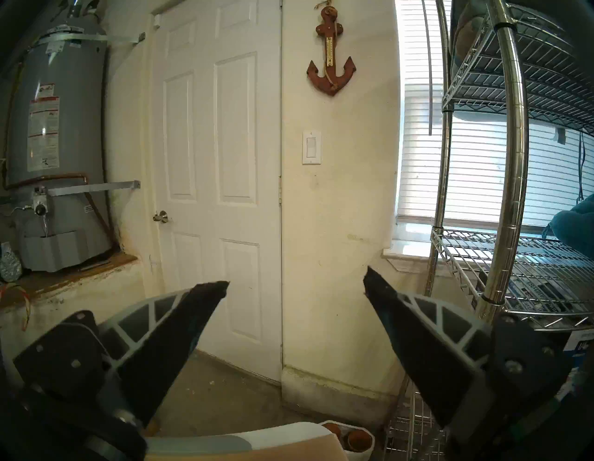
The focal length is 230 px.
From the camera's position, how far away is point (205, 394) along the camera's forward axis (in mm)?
1044

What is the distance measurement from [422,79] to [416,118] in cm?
12.8

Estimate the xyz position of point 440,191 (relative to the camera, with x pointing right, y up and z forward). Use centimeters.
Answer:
(39.6, 9.3, 57.6)

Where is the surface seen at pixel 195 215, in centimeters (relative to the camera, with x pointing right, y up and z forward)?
(-49.7, 5.4, 112.1)

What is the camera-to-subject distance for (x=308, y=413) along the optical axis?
0.960 meters

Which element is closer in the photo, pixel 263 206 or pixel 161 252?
pixel 263 206

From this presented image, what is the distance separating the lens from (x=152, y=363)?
0.214 ft

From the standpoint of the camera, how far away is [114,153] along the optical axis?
124.9cm

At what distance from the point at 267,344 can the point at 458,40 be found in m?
1.270

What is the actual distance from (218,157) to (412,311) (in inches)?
41.64

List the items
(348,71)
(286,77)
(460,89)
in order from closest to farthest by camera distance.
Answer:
1. (460,89)
2. (348,71)
3. (286,77)

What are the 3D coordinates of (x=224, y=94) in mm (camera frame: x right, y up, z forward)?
(-301, 570, 928)

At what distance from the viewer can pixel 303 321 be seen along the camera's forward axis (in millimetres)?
934

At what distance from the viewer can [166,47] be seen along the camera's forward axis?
3.322ft

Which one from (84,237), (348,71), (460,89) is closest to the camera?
(460,89)

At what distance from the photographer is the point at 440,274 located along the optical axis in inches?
26.77

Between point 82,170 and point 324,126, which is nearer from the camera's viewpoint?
point 324,126

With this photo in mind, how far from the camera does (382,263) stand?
757mm

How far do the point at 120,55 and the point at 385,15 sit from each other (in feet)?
5.013

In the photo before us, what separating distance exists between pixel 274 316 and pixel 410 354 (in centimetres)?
104.0

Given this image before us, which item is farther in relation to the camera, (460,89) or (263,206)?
(263,206)

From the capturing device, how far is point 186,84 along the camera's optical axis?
1001 mm

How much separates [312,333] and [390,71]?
39.18 inches
